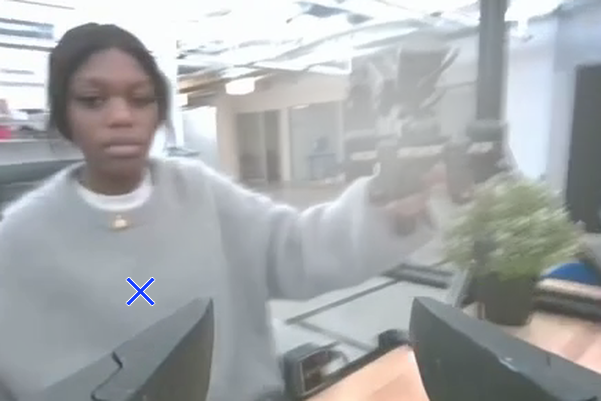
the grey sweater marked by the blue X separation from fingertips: 17.2 in
